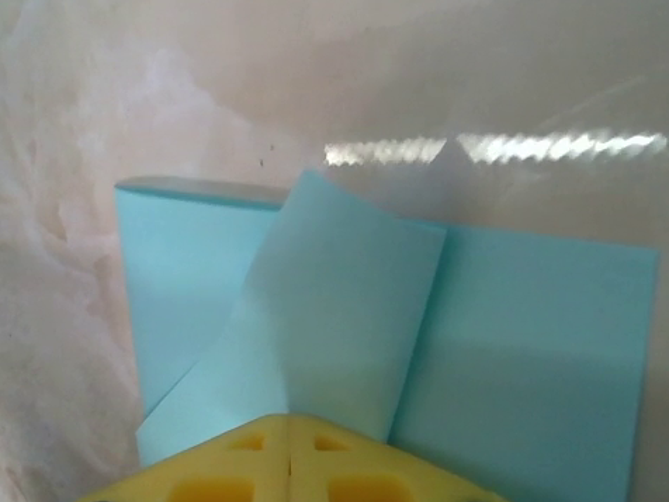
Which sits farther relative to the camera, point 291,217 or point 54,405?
point 54,405

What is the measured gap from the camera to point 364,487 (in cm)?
7.2

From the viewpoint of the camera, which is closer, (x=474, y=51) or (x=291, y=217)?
(x=474, y=51)

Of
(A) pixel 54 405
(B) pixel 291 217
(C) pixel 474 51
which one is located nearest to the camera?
(C) pixel 474 51

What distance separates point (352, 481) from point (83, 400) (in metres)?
0.10

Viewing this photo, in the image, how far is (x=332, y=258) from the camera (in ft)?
0.27

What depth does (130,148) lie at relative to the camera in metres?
0.10

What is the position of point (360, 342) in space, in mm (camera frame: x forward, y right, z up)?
(82, 4, -13)

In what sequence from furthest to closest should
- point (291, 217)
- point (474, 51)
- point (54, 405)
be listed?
point (54, 405) → point (291, 217) → point (474, 51)

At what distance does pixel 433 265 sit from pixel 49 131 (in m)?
0.10

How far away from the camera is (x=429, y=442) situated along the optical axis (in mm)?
80

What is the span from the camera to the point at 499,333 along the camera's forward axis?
0.07 m

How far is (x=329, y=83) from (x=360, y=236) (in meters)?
0.02

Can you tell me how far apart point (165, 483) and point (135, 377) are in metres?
0.06

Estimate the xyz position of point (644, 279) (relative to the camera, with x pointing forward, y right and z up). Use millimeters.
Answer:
(60, 32, -3)

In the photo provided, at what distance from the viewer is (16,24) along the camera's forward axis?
0.388ft

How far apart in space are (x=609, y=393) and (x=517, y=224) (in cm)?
2.1

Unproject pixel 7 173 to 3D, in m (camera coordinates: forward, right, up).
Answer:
(0.137, -0.085, 0.020)

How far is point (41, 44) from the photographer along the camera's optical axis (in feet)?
0.37

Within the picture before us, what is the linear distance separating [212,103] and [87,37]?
0.04 m

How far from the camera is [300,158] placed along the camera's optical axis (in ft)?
0.27

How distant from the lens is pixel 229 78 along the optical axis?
8.6cm

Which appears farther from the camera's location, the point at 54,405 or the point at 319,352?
the point at 54,405
